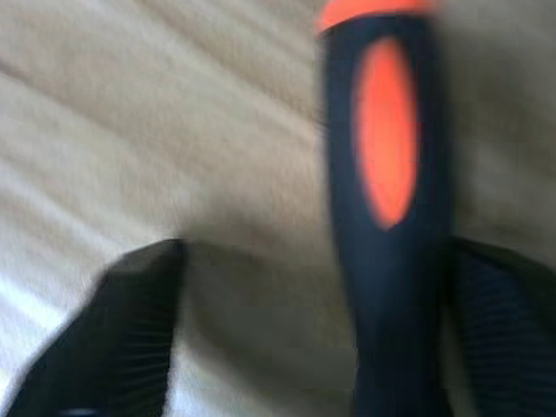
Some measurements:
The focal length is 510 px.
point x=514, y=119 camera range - 4 inches
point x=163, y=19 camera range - 4 inches
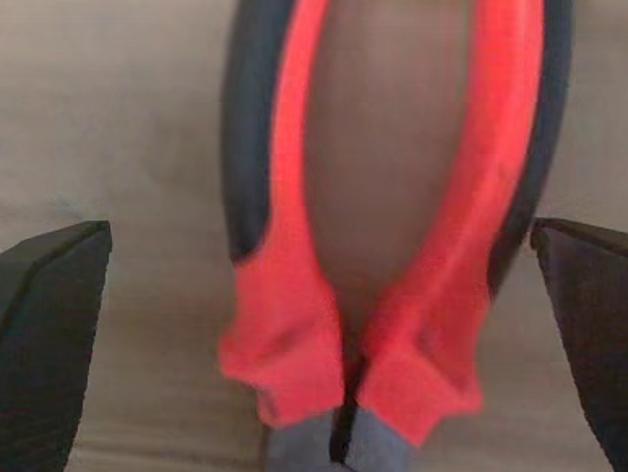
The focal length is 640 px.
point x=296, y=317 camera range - 4 inches
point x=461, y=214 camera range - 4 inches
